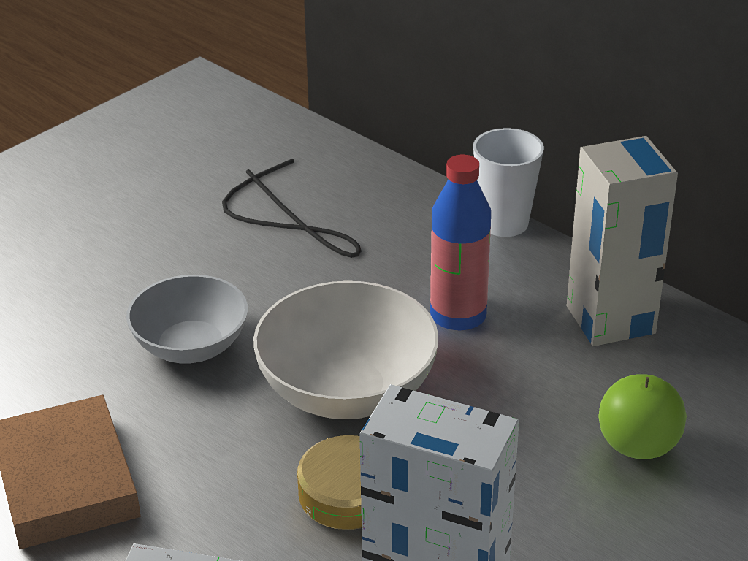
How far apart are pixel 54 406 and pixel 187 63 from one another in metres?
0.67

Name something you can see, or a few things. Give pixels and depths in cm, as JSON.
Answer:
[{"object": "box", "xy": [65, 472], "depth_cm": 125.1}]

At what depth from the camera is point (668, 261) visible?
1.76 m

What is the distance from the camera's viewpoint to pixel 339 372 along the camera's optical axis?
1.39m

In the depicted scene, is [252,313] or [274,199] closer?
[252,313]

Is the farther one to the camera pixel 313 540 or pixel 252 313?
pixel 252 313

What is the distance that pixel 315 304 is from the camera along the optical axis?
4.623ft

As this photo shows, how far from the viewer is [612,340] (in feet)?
4.66

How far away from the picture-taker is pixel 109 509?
1.23 m

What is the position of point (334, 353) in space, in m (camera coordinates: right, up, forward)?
(-0.038, -0.070, 1.406)

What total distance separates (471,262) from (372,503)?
34.0 centimetres

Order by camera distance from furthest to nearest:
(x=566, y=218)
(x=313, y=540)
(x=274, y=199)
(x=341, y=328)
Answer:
1. (x=566, y=218)
2. (x=274, y=199)
3. (x=341, y=328)
4. (x=313, y=540)

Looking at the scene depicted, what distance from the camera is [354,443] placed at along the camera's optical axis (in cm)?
126.6

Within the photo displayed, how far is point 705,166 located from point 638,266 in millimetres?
325

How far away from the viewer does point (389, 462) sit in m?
1.09

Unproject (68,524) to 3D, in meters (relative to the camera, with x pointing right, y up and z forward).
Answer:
(-0.253, -0.202, 1.223)

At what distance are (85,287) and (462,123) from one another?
0.60m

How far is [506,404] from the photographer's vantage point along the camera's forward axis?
1.36 metres
